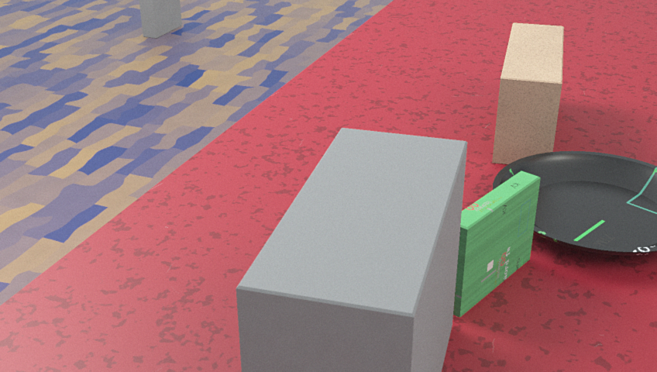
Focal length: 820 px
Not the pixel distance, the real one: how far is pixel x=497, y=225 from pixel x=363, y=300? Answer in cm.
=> roughly 18.1 centimetres
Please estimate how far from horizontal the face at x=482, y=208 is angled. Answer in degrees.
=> roughly 0°
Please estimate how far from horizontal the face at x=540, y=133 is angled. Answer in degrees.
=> roughly 90°
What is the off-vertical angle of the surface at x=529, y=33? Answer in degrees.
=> roughly 90°
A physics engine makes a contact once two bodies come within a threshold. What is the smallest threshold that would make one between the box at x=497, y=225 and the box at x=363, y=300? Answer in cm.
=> roughly 0.8 centimetres
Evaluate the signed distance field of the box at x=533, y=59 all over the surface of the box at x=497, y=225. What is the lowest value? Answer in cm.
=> roughly 11.8 centimetres
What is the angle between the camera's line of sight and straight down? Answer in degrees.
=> roughly 62°
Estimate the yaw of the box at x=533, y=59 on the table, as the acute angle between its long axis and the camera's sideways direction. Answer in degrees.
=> roughly 75°
